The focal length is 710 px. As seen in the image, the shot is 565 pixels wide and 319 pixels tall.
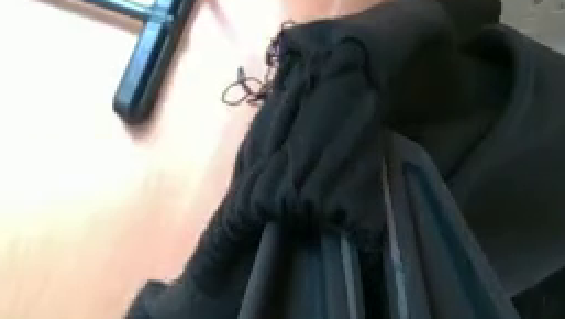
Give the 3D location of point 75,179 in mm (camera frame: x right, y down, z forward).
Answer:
(-250, 25, 867)

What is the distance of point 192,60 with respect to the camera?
2.892ft

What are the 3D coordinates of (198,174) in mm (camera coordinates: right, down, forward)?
(-97, 19, 839)

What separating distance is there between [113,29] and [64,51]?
0.224 feet

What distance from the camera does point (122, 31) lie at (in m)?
0.910

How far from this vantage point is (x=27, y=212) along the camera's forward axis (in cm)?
86.7

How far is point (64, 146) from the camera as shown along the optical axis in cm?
88.2

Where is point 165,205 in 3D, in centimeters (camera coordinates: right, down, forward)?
(-13.6, 5.5, 83.7)

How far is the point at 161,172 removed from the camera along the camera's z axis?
84.8 cm

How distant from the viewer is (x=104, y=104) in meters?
0.887

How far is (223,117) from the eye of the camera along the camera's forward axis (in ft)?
2.799

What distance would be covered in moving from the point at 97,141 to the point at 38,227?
0.125m

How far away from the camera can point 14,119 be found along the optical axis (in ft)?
2.962

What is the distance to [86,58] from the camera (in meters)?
0.909
